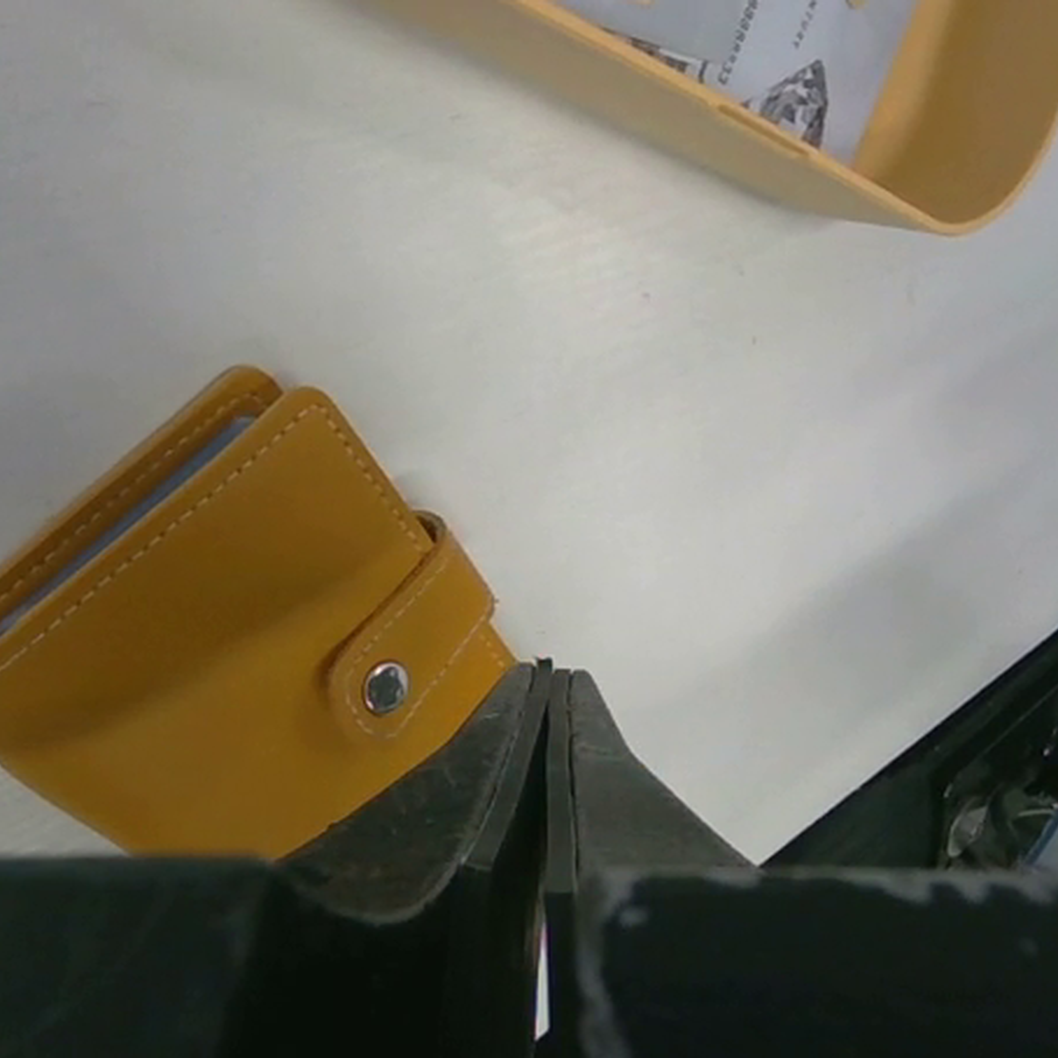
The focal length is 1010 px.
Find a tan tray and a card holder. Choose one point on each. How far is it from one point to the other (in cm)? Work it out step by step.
Tan tray: pixel (984, 75), depth ≈ 23.8 cm
Card holder: pixel (222, 653), depth ≈ 16.5 cm
Difference in the image plane ≈ 20.2 cm
Depth difference = 23.8 - 16.5 = 7.3 cm
Total distance = √(difference in the image plane² + depth difference²) = √(20.2² + 7.3²) = 21.5 cm
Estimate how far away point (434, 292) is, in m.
0.19
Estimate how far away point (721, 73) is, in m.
0.20
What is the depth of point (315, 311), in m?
0.17
